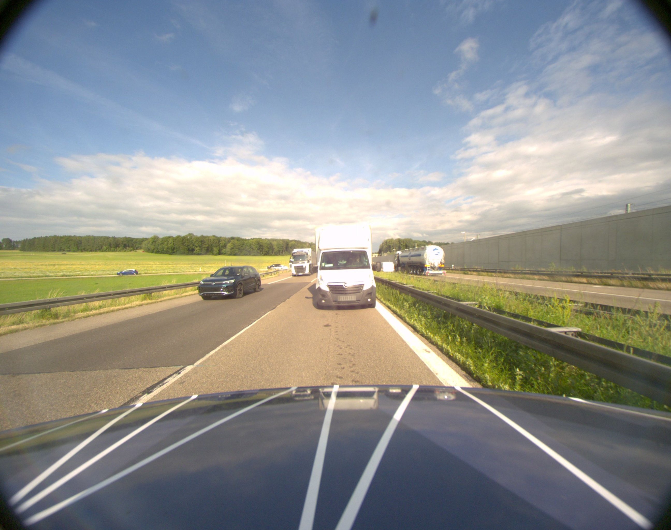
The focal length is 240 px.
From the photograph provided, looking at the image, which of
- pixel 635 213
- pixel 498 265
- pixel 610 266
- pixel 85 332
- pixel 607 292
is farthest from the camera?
pixel 498 265

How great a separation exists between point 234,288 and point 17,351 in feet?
21.3

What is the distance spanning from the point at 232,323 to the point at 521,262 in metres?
37.9

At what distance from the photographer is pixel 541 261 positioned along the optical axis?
28945mm

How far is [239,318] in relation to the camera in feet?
25.1

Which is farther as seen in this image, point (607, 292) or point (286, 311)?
point (607, 292)

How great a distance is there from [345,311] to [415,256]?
2633 cm

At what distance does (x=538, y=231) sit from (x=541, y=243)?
5.28 feet

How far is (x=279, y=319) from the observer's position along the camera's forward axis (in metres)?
7.32

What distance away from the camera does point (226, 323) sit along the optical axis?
701 centimetres

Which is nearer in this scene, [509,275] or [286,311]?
[286,311]

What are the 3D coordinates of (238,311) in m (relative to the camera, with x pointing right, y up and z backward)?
(-3.66, -1.64, -8.79)

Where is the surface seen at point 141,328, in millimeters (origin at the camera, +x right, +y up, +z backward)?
(-5652, -1767, -6812)

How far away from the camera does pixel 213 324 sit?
6.94m

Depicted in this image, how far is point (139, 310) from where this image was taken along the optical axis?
9922mm

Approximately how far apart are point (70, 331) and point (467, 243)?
51.2 metres

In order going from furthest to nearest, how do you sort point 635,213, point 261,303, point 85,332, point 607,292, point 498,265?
point 498,265 → point 635,213 → point 607,292 → point 261,303 → point 85,332

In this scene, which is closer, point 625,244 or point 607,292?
point 607,292

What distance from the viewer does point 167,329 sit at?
6.55 meters

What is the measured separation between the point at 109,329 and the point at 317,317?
6061mm

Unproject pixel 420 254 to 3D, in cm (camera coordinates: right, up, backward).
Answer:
(1071, 165, -3015)

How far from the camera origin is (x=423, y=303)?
255 inches

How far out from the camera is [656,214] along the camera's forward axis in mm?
18416
